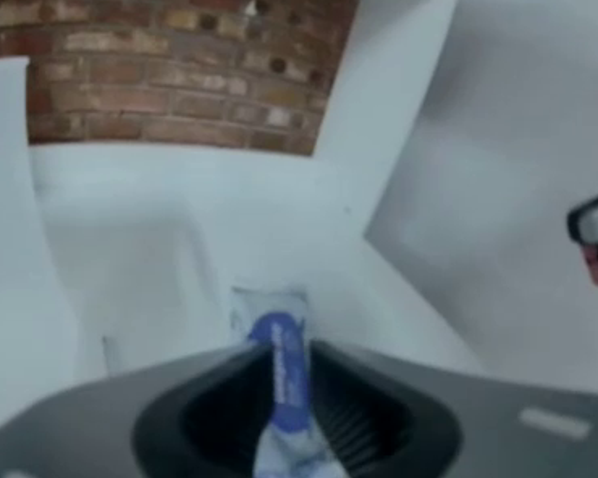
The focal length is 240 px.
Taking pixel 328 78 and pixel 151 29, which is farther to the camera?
pixel 328 78

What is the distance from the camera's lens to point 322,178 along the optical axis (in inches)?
23.24

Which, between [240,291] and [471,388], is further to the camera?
[240,291]

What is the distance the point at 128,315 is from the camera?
222 mm

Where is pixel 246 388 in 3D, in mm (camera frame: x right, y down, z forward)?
(-21, 61, 89)

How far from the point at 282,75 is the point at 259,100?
0.270ft

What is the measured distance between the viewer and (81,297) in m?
0.214

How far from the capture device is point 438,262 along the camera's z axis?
660 millimetres

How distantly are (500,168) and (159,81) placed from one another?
2.606 feet

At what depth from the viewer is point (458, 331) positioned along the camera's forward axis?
24.02 inches

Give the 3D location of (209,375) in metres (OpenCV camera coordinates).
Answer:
(-0.031, 0.048, 0.076)

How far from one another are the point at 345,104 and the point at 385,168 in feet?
0.622

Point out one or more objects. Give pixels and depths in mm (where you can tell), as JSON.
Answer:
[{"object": "brick wall", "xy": [160, 37], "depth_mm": 346}, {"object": "packet", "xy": [277, 368]}]

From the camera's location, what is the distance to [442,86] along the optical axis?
57.2 cm

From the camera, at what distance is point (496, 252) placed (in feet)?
1.680

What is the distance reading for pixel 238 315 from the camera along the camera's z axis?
268 millimetres

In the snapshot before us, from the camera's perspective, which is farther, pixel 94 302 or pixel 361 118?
pixel 361 118

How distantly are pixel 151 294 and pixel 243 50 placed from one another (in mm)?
505
